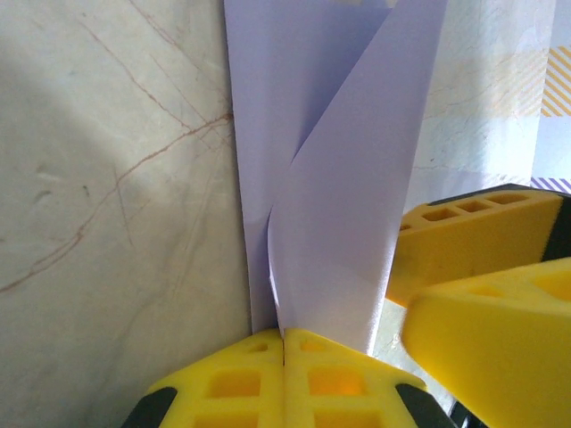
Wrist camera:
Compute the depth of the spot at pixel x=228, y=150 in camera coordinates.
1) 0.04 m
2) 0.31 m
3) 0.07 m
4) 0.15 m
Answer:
3)
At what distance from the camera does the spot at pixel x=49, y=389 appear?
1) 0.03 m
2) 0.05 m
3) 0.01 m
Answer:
2)
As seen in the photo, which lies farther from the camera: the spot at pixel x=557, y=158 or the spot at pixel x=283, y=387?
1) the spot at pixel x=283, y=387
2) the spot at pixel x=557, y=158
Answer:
2)
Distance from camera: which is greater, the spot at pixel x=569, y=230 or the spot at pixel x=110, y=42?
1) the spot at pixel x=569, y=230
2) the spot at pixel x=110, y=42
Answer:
1)
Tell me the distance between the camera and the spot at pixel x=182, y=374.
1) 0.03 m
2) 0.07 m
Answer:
2)
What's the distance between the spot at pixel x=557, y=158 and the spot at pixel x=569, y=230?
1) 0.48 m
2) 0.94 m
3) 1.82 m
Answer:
1)
